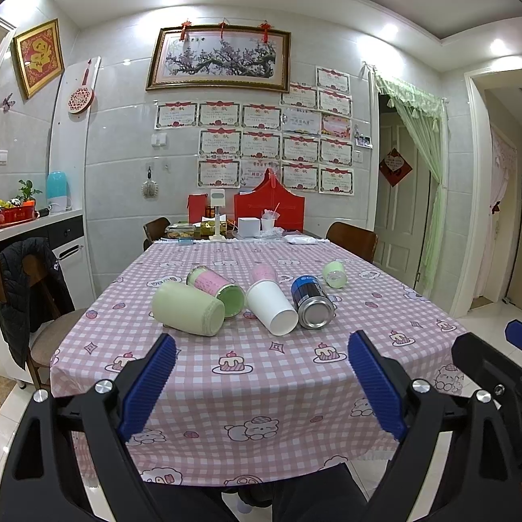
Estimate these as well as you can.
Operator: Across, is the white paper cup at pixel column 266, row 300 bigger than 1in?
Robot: Yes
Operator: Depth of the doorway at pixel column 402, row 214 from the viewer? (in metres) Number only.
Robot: 2.287
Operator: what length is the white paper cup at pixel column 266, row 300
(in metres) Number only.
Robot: 0.108
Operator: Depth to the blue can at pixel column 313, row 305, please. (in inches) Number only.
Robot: 16.0
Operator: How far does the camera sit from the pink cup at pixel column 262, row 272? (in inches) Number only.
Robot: 21.7
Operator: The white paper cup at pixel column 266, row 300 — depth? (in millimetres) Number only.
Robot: 417
